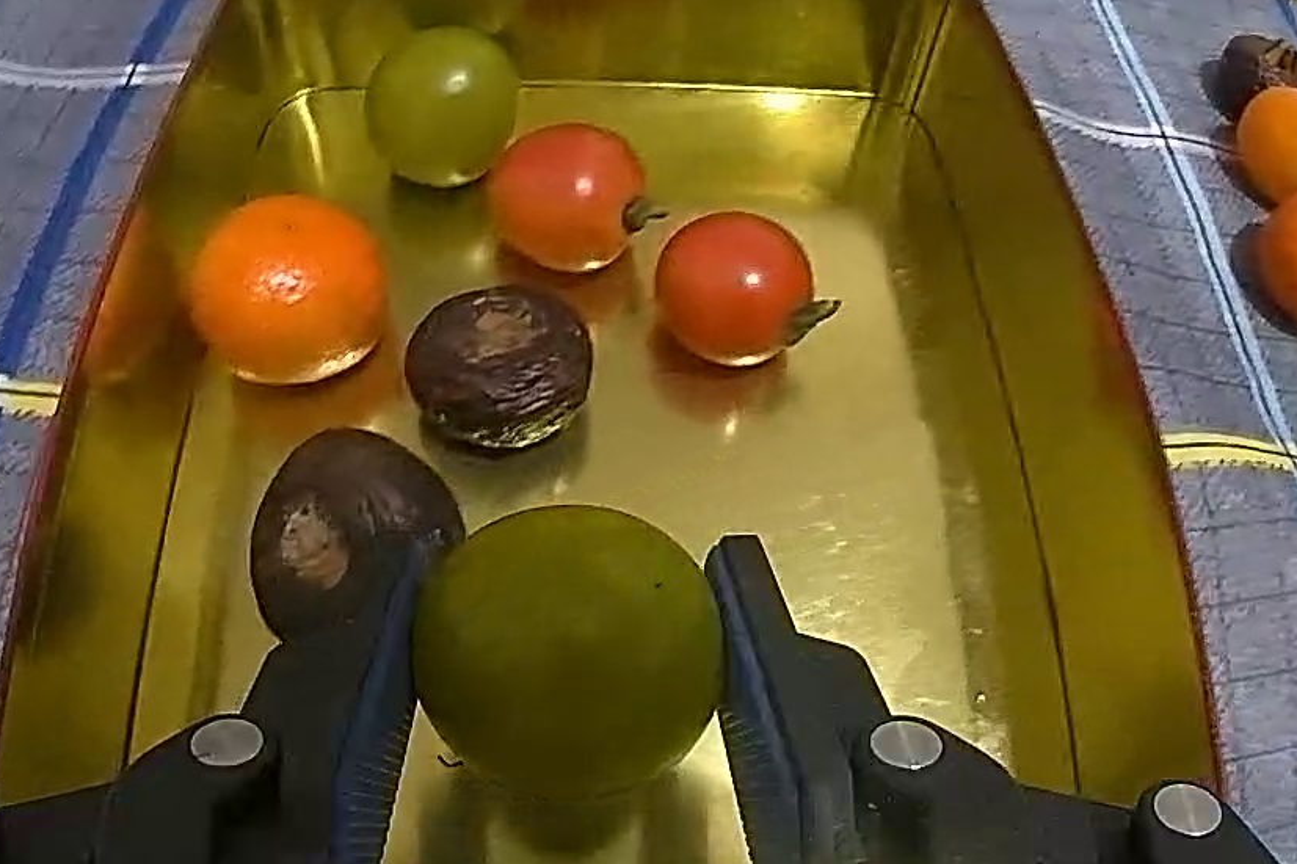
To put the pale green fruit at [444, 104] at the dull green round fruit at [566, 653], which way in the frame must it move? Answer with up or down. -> Down.
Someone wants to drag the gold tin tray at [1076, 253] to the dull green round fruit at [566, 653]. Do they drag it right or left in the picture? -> Left.
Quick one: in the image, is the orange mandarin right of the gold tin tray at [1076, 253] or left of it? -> Left.
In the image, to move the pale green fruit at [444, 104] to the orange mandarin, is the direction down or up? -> Down.
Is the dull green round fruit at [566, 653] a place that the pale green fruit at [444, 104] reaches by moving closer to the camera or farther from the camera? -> Closer.
